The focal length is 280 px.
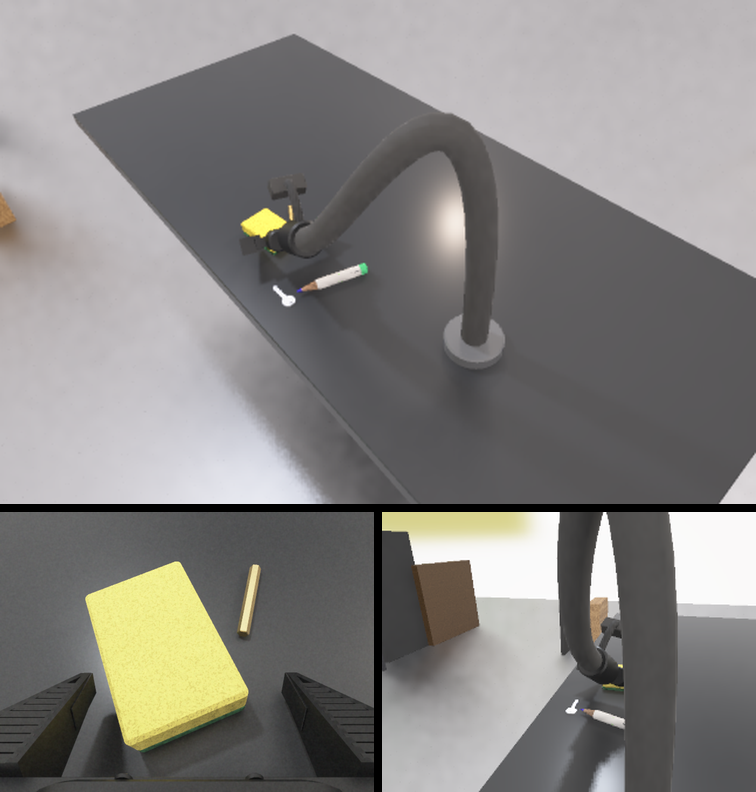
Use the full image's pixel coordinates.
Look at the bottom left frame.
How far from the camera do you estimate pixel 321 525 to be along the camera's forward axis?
0.20 metres

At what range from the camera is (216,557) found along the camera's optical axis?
0.19m

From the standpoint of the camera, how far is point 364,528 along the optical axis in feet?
0.62

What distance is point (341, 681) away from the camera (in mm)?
145

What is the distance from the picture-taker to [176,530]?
0.21 m

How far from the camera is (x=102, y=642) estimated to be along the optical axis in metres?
0.14

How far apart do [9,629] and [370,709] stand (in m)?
0.21

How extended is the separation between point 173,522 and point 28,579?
11.7cm

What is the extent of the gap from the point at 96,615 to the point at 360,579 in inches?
6.28

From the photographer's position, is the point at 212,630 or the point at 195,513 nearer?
the point at 212,630

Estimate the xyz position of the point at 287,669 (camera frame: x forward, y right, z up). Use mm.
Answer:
(152, 54, -10)

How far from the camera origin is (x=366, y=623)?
159 millimetres

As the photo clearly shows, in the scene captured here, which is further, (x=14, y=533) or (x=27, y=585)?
(x=14, y=533)

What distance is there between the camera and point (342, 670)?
5.82 inches

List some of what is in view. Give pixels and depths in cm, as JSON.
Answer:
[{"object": "sponge", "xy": [163, 657], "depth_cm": 13.5}]

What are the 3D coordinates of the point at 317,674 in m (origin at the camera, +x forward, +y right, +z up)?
(0.149, 0.069, -0.012)

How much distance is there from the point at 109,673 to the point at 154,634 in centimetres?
2.9

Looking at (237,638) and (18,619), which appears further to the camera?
(18,619)
